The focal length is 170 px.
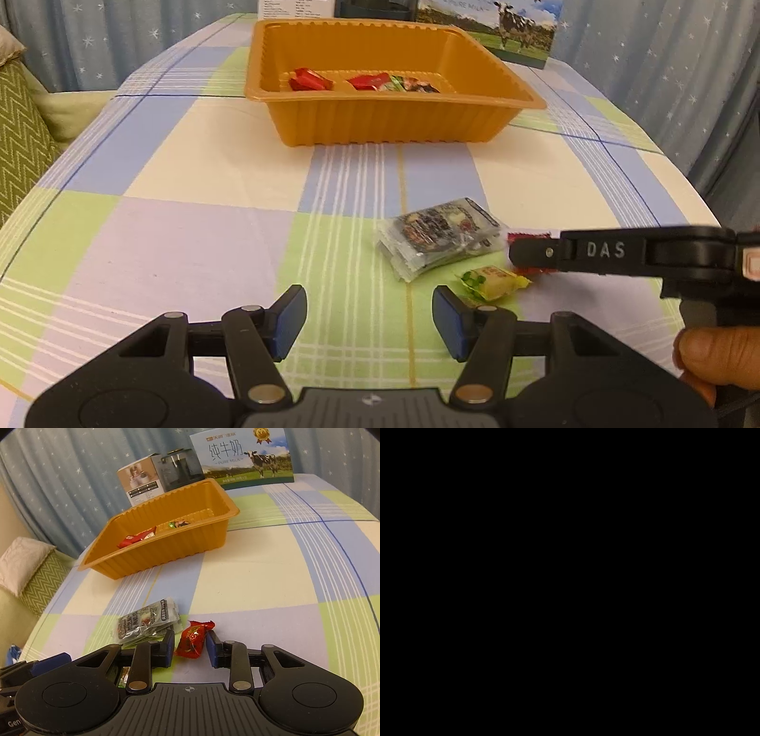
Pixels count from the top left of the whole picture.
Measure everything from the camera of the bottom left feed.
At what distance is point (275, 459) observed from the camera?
36.0cm

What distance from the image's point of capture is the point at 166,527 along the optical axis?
0.384 metres

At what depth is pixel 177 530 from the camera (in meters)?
0.221

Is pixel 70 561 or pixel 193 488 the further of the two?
pixel 70 561

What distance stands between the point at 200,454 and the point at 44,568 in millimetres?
1064

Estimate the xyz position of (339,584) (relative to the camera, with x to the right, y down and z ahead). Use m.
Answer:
(0.175, -0.008, 0.154)

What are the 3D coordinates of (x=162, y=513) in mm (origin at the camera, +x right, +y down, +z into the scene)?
(-65, -186, 387)

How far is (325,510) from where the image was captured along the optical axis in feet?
0.824

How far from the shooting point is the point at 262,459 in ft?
1.224

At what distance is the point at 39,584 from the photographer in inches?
30.97

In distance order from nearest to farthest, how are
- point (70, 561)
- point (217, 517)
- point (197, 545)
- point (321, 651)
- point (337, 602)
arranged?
point (321, 651) → point (337, 602) → point (217, 517) → point (197, 545) → point (70, 561)

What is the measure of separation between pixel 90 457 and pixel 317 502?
969mm

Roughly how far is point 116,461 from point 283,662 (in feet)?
3.053

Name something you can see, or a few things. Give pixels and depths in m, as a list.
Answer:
- orange tray (166, 556): 0.276 m

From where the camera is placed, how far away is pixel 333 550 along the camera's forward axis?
0.619 ft

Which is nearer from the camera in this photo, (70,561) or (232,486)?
(232,486)

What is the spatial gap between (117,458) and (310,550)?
85.3cm

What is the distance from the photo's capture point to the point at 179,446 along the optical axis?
58.5cm
